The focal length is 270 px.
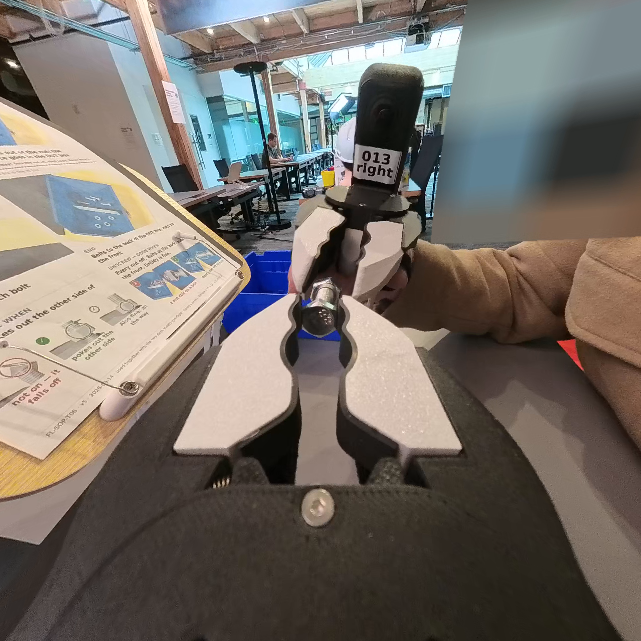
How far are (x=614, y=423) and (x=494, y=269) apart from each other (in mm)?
224

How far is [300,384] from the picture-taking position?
417 millimetres

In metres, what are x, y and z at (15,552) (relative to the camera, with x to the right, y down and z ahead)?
(-0.303, 0.230, 0.267)

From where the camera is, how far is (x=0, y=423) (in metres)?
0.154

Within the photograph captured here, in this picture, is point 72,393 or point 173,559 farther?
point 72,393

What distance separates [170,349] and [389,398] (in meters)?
0.206

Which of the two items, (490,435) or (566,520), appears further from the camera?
(566,520)

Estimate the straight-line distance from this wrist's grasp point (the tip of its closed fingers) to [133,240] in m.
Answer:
0.261

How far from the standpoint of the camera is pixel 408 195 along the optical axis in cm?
161.7

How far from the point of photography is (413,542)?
4.5cm

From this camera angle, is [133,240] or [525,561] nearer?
[525,561]

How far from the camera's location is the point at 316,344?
19.45 inches

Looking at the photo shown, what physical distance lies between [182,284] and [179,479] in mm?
279

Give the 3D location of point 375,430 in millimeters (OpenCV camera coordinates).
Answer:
(14, 27, 66)

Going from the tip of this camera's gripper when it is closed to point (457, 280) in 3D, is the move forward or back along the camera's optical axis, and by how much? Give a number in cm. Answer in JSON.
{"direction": "forward", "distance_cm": 20.4}

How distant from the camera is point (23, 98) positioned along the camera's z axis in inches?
193.74

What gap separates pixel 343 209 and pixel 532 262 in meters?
0.303

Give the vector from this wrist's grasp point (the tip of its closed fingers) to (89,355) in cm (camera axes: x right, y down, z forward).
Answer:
(-17.2, 3.7, 5.8)

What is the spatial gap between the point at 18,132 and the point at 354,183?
1.172ft

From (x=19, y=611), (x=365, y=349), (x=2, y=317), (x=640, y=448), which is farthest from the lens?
(x=640, y=448)

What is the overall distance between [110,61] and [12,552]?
7.081 metres

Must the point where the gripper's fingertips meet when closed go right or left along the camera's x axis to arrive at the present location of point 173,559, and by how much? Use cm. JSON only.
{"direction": "left", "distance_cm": 2.3}

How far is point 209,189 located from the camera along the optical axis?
3.086 m

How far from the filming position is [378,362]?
87 mm

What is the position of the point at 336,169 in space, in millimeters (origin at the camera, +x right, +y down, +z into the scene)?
(105, -1018, 1813)

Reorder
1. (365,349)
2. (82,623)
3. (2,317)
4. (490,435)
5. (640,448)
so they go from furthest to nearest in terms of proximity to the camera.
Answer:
(640,448) → (2,317) → (365,349) → (490,435) → (82,623)

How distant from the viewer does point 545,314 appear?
1.226 ft
